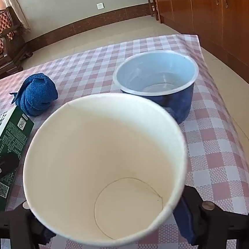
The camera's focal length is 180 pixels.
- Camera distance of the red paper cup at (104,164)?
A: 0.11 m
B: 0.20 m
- A
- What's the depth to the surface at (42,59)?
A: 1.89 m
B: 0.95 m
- A
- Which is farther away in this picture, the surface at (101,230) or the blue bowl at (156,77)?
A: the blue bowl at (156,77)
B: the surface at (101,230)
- A
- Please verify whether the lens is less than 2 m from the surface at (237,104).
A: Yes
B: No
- A
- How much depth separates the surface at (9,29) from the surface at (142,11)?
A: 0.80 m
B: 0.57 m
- B
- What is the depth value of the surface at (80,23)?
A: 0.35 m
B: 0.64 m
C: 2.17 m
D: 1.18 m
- C
